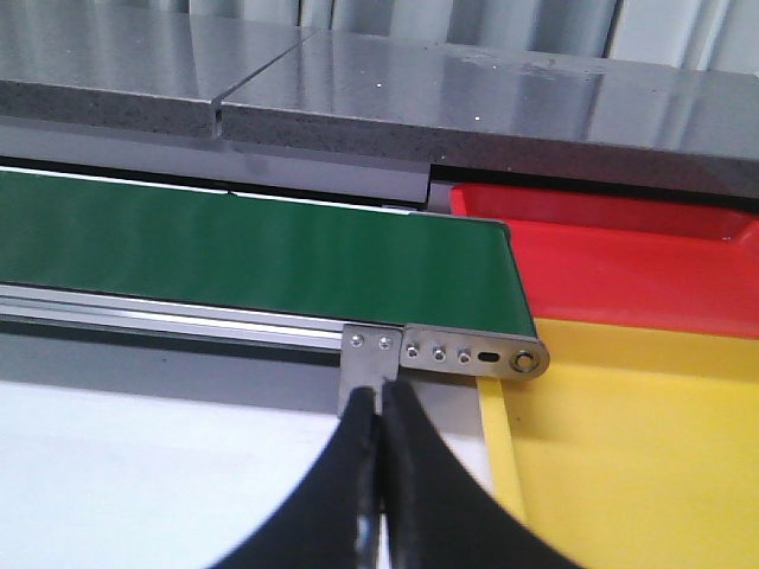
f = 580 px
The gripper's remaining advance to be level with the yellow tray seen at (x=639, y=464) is 7.1 inches.
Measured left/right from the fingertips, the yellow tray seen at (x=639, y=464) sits 5.8 inches to the right.
